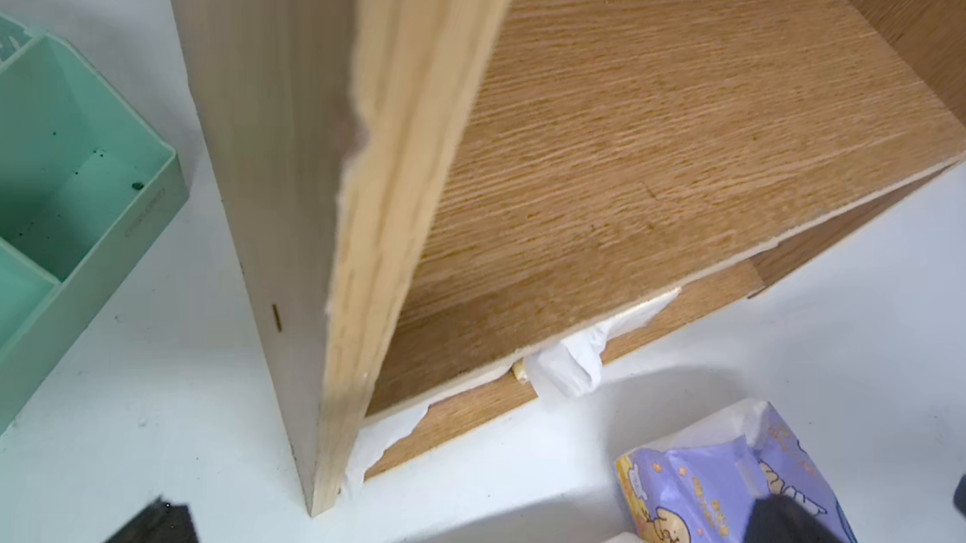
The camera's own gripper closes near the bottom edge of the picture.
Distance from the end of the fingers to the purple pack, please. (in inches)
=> The purple pack is 9.5 inches away.
